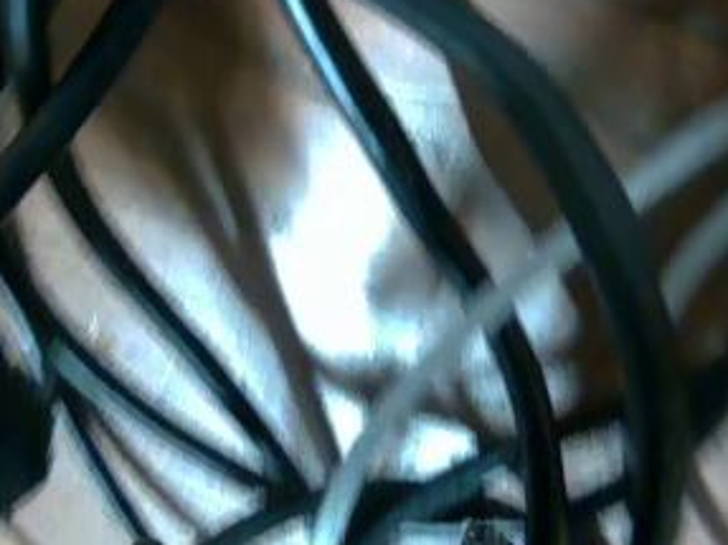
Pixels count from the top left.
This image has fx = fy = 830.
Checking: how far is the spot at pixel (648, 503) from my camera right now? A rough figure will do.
~0.11 m.

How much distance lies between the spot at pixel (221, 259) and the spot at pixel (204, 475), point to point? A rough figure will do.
~0.04 m.

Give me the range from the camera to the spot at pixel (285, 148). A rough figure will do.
~0.11 m.

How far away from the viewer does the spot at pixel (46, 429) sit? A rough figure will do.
~0.09 m.

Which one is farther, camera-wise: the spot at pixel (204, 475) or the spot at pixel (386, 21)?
The spot at pixel (204, 475).

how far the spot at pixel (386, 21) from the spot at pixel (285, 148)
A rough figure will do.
~0.02 m.

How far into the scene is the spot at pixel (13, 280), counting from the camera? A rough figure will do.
~0.14 m.

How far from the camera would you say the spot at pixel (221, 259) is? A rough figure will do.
~0.12 m.

